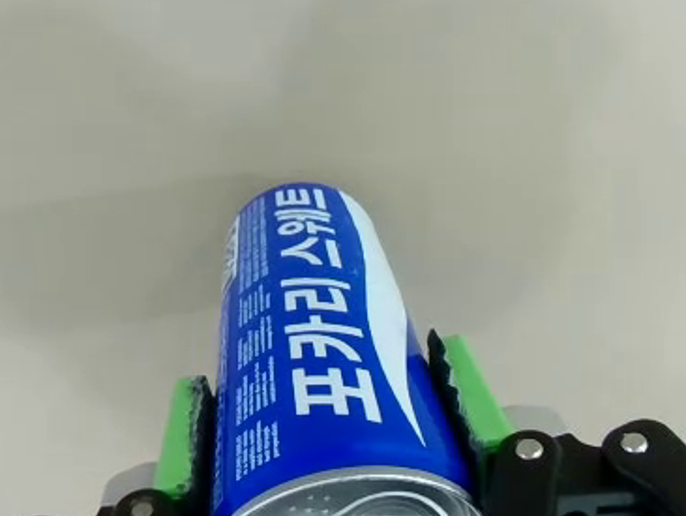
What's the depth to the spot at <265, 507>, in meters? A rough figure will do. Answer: Close to 0.10 m.
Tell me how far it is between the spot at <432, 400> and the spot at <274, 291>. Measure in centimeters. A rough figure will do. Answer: About 4 cm, straight-line.
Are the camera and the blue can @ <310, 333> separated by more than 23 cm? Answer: no
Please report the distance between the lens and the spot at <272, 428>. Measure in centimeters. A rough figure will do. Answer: Close to 11 cm.
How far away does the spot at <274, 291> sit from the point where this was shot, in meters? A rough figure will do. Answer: Estimated at 0.14 m.
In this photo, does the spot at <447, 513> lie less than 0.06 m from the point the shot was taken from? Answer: no
